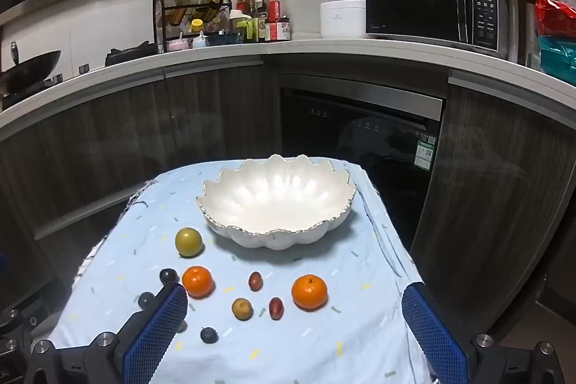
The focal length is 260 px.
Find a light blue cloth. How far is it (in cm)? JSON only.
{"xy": [344, 368], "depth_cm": 24.4}
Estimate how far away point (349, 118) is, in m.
0.712
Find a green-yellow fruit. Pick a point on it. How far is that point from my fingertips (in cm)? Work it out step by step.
Where the fingertips would meet: pixel (296, 277), depth ~ 12.9 cm
Green-yellow fruit: pixel (188, 239), depth ~ 40.2 cm
Forward = object depth - fingertip depth = 40.2 - 12.9 = 27.3 cm
Right of the fingertips ~ -17.4 cm
Down from the fingertips ~ 2.0 cm
Total distance = sqrt(forward**2 + right**2 + down**2) = sqrt(27.3**2 + (-17.4)**2 + 2.0**2) = 32.4 cm
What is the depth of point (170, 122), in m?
0.739
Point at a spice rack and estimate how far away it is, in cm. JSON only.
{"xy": [164, 12], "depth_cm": 78.3}
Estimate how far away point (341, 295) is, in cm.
34.0
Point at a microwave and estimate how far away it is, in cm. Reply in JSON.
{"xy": [455, 8], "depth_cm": 45.3}
